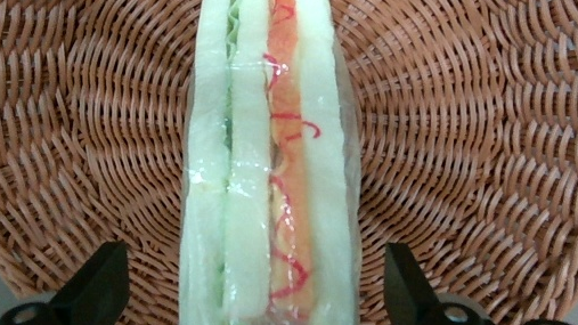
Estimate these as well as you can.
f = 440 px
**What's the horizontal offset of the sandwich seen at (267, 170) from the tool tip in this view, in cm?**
right: 0.5 centimetres

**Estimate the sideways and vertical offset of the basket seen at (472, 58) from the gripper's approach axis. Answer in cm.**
right: 9.6 centimetres; up: 6.8 centimetres

